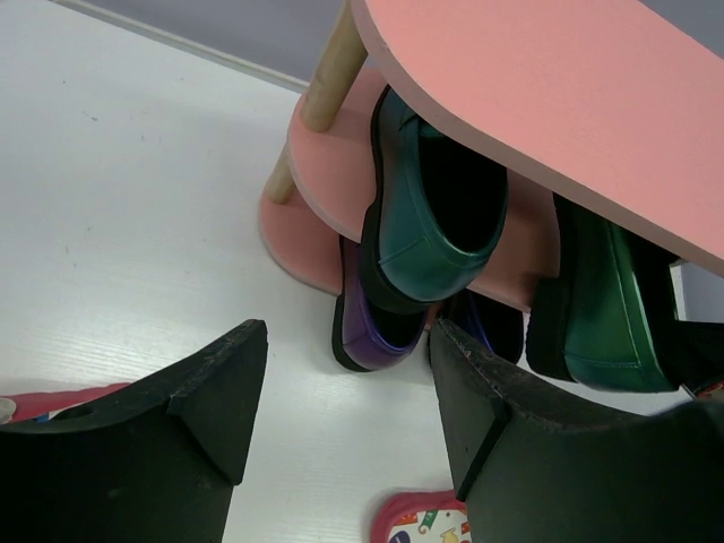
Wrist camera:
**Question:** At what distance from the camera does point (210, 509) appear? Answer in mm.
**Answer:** 94 mm

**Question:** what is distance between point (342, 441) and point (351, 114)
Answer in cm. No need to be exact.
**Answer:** 36 cm

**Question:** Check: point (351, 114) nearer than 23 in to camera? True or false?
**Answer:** True

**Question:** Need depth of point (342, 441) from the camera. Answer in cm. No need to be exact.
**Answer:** 51 cm

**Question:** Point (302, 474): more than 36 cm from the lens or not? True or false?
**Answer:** True

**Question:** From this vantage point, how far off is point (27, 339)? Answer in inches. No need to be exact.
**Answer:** 17 in

